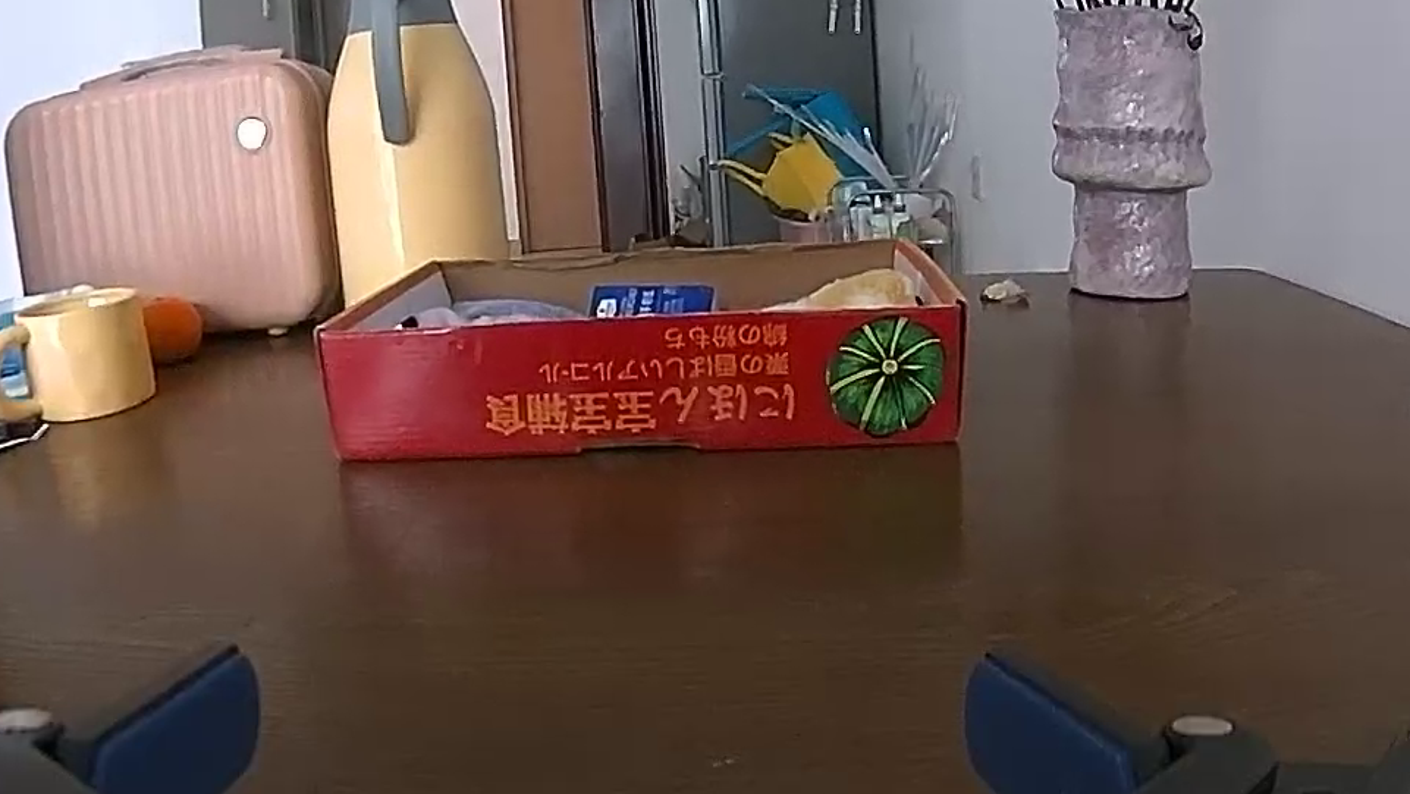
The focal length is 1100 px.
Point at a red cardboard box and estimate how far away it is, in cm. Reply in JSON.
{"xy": [740, 376], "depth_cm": 54.1}
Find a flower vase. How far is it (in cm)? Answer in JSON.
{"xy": [1130, 137], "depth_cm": 79.2}
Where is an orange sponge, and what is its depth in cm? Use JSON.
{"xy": [176, 323], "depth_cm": 84.3}
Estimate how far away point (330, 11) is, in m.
4.14
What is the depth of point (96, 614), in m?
0.40
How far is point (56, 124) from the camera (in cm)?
85.8
